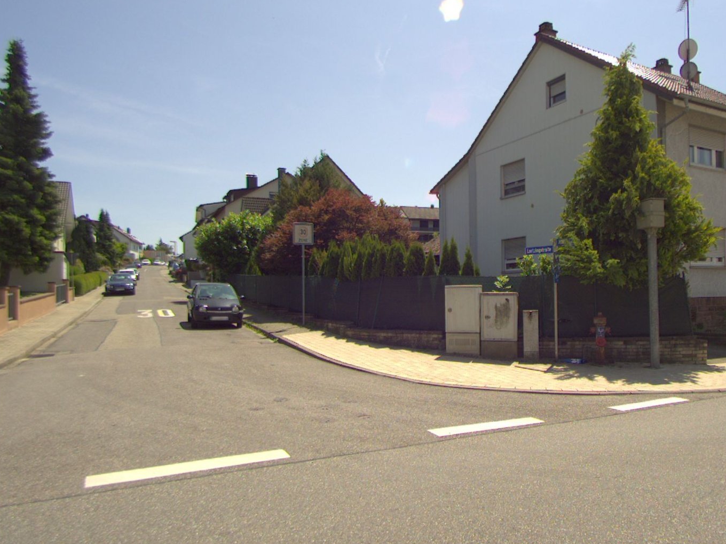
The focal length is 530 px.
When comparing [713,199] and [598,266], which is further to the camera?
[713,199]

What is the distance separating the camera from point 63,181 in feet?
183

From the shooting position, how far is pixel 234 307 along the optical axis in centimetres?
1789

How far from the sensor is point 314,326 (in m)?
15.3

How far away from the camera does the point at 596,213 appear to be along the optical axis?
10803mm

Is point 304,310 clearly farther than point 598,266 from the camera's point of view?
Yes

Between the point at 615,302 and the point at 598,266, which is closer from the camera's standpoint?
the point at 598,266

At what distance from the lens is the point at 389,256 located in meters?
13.2

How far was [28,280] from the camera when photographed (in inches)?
1201

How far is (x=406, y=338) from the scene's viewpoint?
12.1m

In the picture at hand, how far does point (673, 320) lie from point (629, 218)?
241cm

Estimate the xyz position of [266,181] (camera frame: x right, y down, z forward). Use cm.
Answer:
(-974, -899, 5548)

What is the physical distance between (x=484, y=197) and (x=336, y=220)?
253 inches

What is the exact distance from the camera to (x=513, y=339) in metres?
10.9

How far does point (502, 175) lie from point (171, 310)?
49.7 feet

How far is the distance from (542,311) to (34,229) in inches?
1076

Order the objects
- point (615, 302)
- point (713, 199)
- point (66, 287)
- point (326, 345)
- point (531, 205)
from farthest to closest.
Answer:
point (66, 287) → point (531, 205) → point (713, 199) → point (326, 345) → point (615, 302)

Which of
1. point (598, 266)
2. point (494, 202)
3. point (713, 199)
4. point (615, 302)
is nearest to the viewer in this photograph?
point (598, 266)

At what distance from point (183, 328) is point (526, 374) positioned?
11.4 metres

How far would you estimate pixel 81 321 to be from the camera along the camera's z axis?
19.6 metres

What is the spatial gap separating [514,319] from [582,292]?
5.10ft

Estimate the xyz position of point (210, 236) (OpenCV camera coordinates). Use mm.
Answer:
(-8764, -1946, 31533)

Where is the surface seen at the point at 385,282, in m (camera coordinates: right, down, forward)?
(0.58, 0.27, 13.17)
